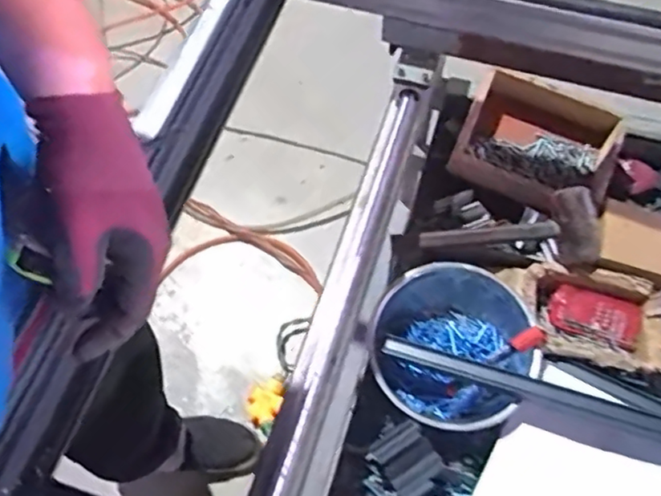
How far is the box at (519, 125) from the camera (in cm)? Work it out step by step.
Edges: (465, 118), (613, 175)
Real size ≈ 23.7 cm
Apparent size = sqrt((613 - 465)^2 + (175 - 118)^2) = 159 px
Focal length ≈ 620 px
Distance = focal length * real size / apparent size = 620 * 23.7 / 159 = 92.4 cm
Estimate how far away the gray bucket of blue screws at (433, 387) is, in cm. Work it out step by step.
Edges: (370, 353), (541, 353)
Real size ≈ 23.0 cm
Apparent size = 541 - 370 = 171 px
Distance = focal length * real size / apparent size = 620 * 23.0 / 171 = 83.4 cm
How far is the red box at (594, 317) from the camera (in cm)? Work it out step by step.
Edges: (547, 302), (641, 329)
Real size ≈ 13.1 cm
Apparent size = sqrt((641 - 547)^2 + (329 - 302)^2) = 98 px
Distance = focal length * real size / apparent size = 620 * 13.1 / 98 = 82.9 cm
